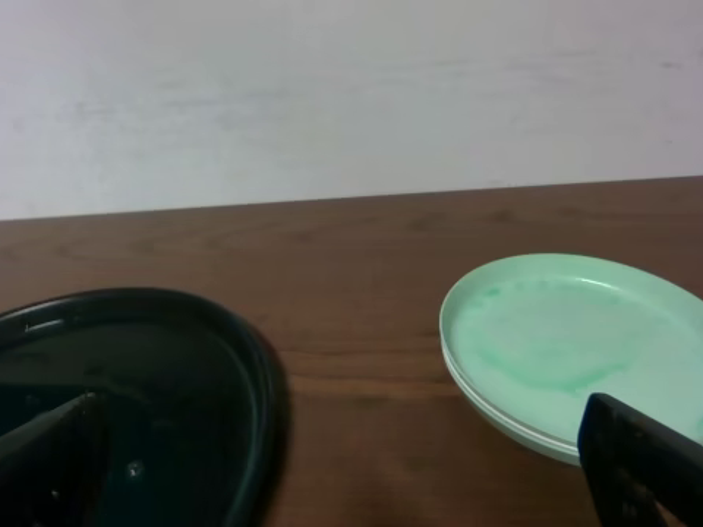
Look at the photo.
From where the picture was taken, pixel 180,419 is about 31.4 cm away.
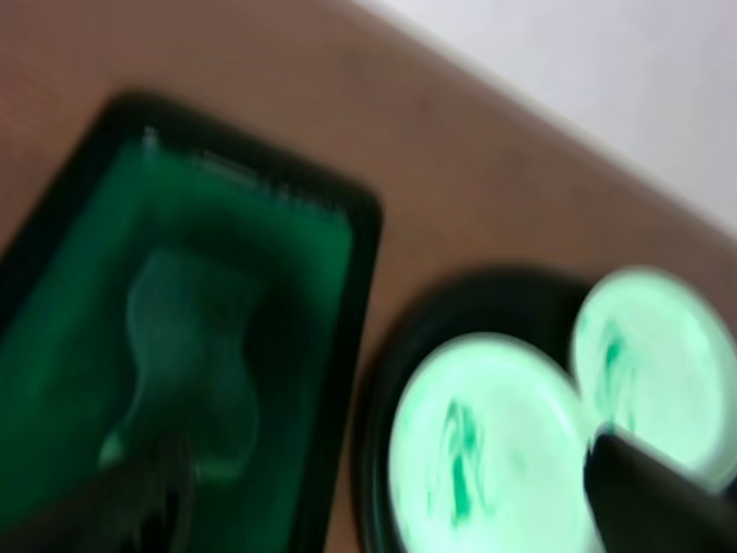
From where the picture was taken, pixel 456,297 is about 39.0 cm away.
